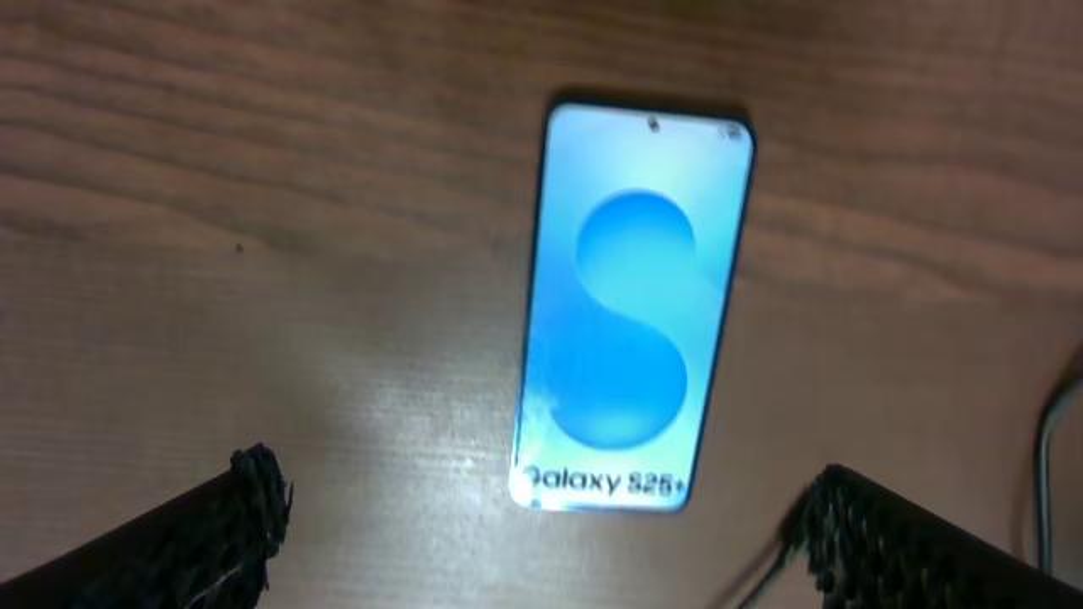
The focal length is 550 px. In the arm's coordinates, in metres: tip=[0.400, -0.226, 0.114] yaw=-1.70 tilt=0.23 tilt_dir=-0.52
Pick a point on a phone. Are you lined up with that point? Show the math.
Phone: pixel (645, 175)
Going straight down, the gripper lands at: (514, 319)
Offset right in the image ≈ 0.044 m
Offset up in the image ≈ 0.054 m
Image right, in the arm's axes = (cos(yaw), sin(yaw)) = (cos(-1.70), sin(-1.70)) = (-0.129, -0.992)
Image up, in the arm's axes = (-sin(yaw), cos(yaw)) = (0.992, -0.129)
Move = offset right × image right + offset up × image up = 0.044 × (-0.129, -0.992) + 0.054 × (0.992, -0.129) = (0.048, -0.051) m
New position = tip + move = (0.400, -0.226) + (0.048, -0.051) = (0.448, -0.277) m
Distance to move = √(0.048² + (-0.051)²) = 0.070 m
Lined up (within 0.02 m)? 0.070 ≥ 0.02, so no
